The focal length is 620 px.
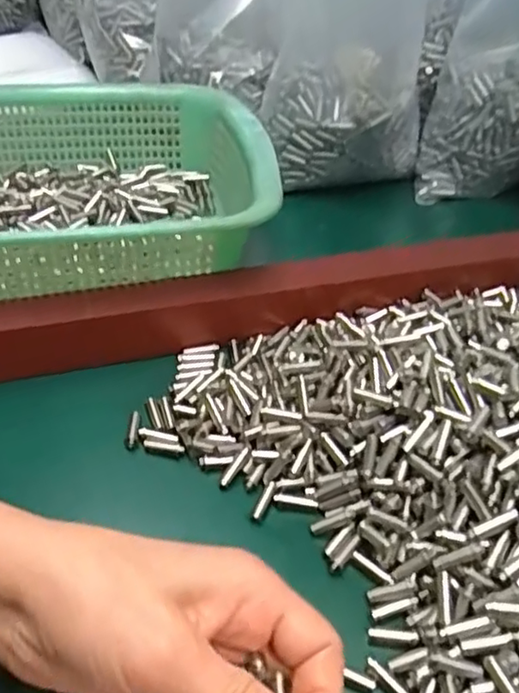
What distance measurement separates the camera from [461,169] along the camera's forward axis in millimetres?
502

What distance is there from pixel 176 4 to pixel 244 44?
66 mm

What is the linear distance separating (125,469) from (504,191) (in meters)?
0.390

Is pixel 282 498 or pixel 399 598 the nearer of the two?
pixel 399 598

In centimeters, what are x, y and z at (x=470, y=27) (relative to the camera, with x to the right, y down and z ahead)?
(16.4, -24.8, 48.1)

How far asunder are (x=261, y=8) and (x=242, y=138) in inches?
6.49

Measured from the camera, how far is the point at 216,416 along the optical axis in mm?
327

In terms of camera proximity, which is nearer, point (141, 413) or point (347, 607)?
point (347, 607)

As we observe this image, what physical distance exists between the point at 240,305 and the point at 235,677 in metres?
0.215

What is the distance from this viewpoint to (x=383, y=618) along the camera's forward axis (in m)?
0.263

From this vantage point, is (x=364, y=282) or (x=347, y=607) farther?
(x=364, y=282)

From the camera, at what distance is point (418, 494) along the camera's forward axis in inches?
11.16

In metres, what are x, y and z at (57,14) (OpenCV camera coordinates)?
(-0.232, -0.380, 0.696)

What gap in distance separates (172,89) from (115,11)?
0.184 meters

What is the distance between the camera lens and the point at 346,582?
0.278 m

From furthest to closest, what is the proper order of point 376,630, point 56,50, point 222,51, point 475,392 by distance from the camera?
point 56,50, point 222,51, point 475,392, point 376,630

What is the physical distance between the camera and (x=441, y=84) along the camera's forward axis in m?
0.508

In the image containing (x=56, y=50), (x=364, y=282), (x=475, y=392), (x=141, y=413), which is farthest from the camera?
(x=56, y=50)

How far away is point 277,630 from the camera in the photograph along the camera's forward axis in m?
0.209

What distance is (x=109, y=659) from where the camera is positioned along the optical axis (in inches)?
7.16

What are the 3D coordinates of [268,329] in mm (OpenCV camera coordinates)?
(5, -11, 382)

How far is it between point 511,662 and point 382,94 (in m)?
0.387

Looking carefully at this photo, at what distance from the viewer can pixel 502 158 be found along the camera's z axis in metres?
0.487
